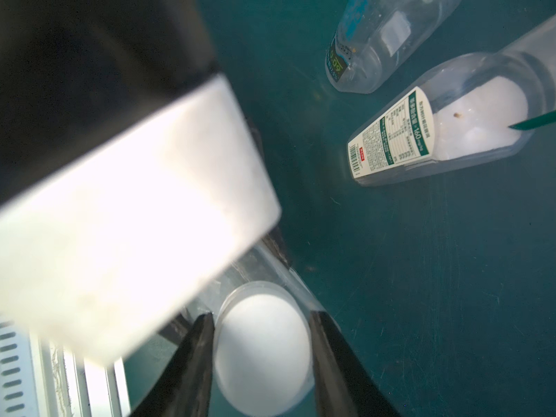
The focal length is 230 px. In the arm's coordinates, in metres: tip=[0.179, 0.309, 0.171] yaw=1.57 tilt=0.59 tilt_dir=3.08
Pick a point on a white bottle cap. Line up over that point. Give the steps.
White bottle cap: at (263, 354)
Going straight down, the gripper lands at: (256, 328)
Gap right in the image ~ 0.002 m
Gap up in the image ~ -0.005 m
Image right, in the arm's axes = (cos(yaw), sin(yaw)) = (cos(1.57), sin(1.57)) = (0.001, 1.000)
Image up, in the arm's axes = (-sin(yaw), cos(yaw)) = (-1.000, 0.001)
Move = gap right * image right + gap up * image up = 0.002 * (0.001, 1.000) + (-0.005) * (-1.000, 0.001) = (0.005, 0.002) m
Goal = tip + move = (0.179, 0.309) + (0.005, 0.002) = (0.184, 0.311) m
Distance to move = sqrt(0.005**2 + 0.002**2) = 0.005 m
Lined up already (within 0.02 m)? 0.005 < 0.02, so yes
